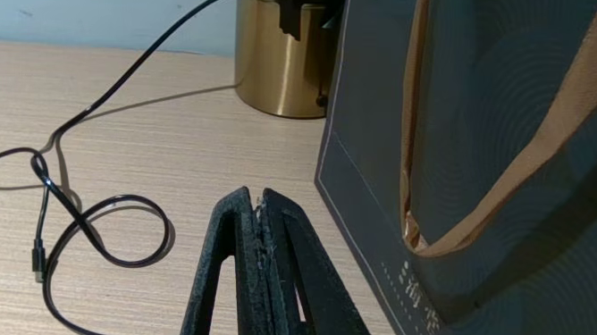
Q1. What distance separates the dark bag seen at (572, 216) from the camera? (in m) Leave out the unit.
A1. 0.23

Q2. How far does the camera sit from the surface at (323, 194)? (in m) Leave out the unit.
A2. 0.46

Q3. Can you tell how far the surface at (99, 165) is from the camera? (in m) Leave out the unit.
A3. 0.47

Q4. Not the pixel distance, the real one: how far is the surface at (397, 241) from the dark bag seen at (572, 216)? (in m) Leave out the unit.
A4. 0.14

Q5. How far does the surface at (96, 141) sit from the surface at (99, 165)? (in m) Leave out the unit.
A5. 0.04

Q6. How far does the surface at (74, 8) sit from the surface at (323, 194)? (in m) Leave out the unit.
A6. 0.36

